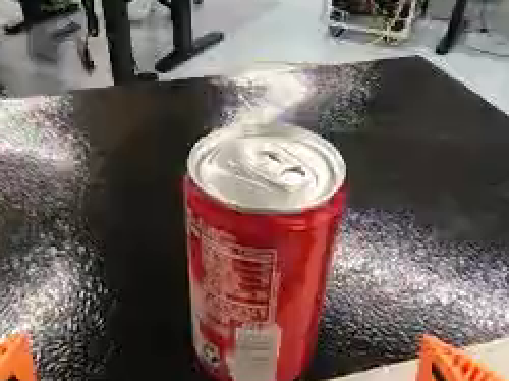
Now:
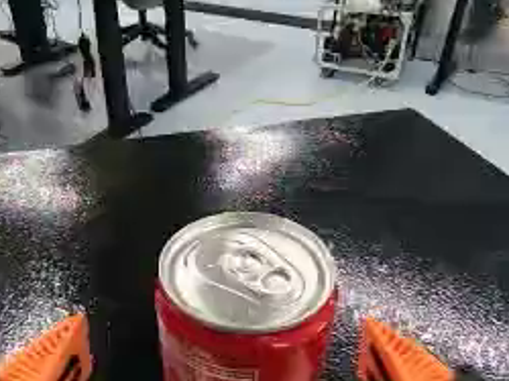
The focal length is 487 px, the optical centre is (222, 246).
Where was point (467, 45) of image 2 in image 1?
[479, 4]
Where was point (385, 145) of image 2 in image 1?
[394, 90]
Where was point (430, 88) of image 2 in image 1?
[440, 48]
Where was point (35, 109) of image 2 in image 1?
[38, 68]
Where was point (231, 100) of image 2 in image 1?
[236, 60]
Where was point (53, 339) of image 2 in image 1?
moved
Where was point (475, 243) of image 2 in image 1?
[476, 179]
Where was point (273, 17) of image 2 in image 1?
out of view
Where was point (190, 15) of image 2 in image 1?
out of view
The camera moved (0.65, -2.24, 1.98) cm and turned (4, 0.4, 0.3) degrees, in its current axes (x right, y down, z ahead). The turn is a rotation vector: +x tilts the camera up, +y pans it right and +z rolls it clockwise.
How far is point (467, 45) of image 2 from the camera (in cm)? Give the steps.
Match in image 1: (479, 4)
Lens distortion: small
With the camera's turn undone = (479, 4) rotated by (-4, -0.4, -0.3) degrees = (466, 45)
Parallax in x = 466 - 467 = -1 px, too small to triangulate
Depth ~ 296.8 cm
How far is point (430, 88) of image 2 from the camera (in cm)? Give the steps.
Match in image 1: (440, 48)
Lens distortion: small
With the camera's turn undone = (440, 48) rotated by (-4, -0.4, -0.3) degrees = (430, 86)
Parallax in y = 86 - 88 = -2 px, too small to triangulate
Depth ~ 270.6 cm
